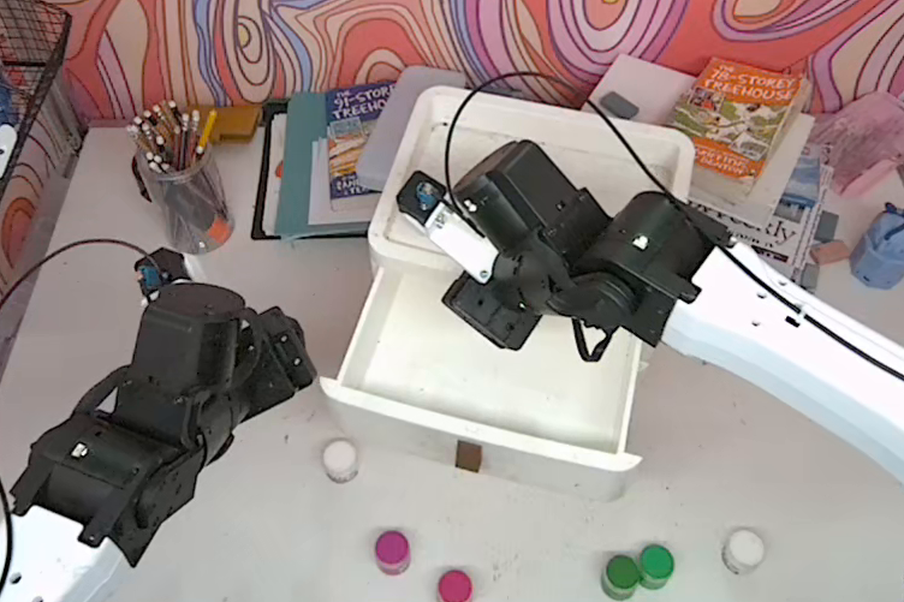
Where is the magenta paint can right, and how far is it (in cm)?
(455, 590), 80.9 cm
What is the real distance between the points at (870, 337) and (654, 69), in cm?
72.2
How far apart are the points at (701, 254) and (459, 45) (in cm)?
71.6
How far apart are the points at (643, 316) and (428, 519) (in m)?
0.46
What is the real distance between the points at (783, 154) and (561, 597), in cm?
56.4
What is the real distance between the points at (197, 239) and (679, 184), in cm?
59.0
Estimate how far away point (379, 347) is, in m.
0.83
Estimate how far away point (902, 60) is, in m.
1.20
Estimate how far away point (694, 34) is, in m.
1.17
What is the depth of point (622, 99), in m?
1.12
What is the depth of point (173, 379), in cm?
54.7
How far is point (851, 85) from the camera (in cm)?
124.2
